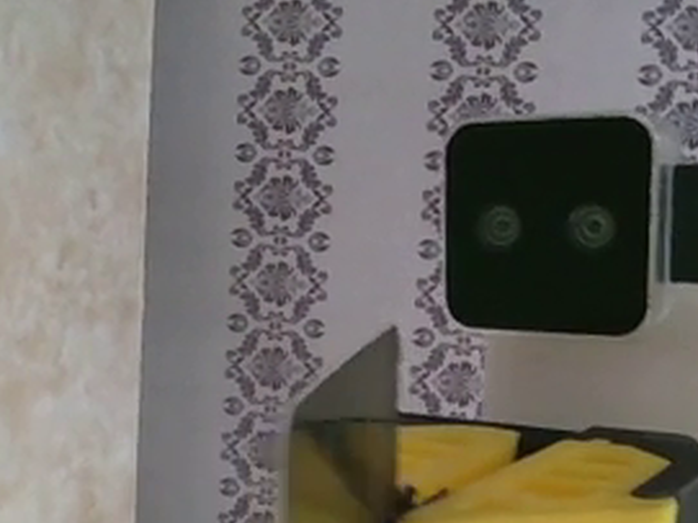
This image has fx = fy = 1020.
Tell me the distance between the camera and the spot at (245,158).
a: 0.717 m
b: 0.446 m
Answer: a: 0.717 m
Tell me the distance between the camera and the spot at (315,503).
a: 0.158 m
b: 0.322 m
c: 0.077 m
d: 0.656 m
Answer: c: 0.077 m
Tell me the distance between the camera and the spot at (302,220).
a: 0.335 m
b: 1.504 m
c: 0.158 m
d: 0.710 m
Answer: d: 0.710 m
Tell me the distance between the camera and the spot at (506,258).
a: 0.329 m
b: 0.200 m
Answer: b: 0.200 m
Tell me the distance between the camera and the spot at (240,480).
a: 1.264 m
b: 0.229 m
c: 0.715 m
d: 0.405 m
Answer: c: 0.715 m
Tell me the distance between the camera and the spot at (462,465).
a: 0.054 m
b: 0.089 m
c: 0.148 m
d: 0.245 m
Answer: c: 0.148 m
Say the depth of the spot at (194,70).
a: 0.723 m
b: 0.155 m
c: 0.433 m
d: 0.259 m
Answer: a: 0.723 m
